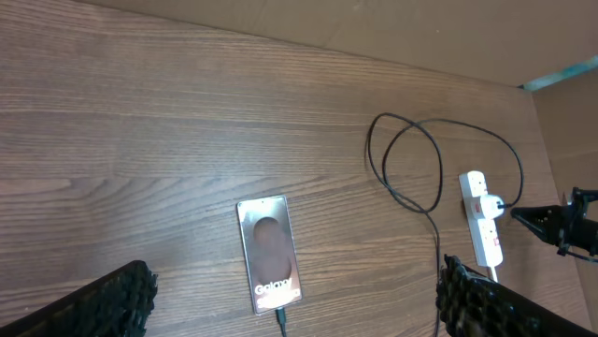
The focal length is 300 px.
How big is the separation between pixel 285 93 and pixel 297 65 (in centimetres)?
6.5

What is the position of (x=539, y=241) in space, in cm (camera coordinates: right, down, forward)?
(62.5, 19.0, 78.4)

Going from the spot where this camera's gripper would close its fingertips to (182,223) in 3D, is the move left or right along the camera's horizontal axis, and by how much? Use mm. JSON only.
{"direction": "left", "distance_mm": 161}

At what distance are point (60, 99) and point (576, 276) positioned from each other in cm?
121.7

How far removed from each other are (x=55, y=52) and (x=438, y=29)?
630mm

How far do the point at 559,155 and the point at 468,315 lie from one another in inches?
42.46

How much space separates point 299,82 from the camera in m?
0.556

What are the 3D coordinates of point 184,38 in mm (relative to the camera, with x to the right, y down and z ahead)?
(-182, -205, 478)

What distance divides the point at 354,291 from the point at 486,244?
341 millimetres

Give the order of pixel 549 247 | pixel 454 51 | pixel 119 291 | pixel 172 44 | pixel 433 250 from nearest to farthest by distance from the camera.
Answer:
pixel 119 291, pixel 172 44, pixel 433 250, pixel 454 51, pixel 549 247

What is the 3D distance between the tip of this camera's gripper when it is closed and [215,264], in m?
0.367

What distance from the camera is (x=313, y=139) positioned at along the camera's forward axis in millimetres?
543

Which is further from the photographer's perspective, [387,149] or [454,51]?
[454,51]

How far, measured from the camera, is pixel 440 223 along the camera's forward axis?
63.9 centimetres

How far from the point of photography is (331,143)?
0.558 meters

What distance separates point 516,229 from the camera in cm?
75.0

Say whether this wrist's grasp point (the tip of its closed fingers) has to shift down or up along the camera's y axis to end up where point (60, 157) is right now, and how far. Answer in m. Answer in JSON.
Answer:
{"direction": "up", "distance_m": 0.048}

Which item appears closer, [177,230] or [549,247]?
[177,230]

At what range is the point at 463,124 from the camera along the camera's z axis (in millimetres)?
746

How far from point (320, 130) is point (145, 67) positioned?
298mm

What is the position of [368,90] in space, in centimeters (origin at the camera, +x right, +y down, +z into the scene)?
(14.2, -16.3, 62.9)

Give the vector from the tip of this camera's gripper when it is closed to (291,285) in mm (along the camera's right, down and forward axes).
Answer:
(-11, 142, 365)

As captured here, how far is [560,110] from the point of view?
2.876 ft

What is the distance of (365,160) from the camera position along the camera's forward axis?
58.5 cm

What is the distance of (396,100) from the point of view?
65.9 cm

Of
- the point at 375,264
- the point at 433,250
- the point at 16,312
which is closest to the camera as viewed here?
the point at 16,312

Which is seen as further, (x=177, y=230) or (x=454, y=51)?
(x=454, y=51)
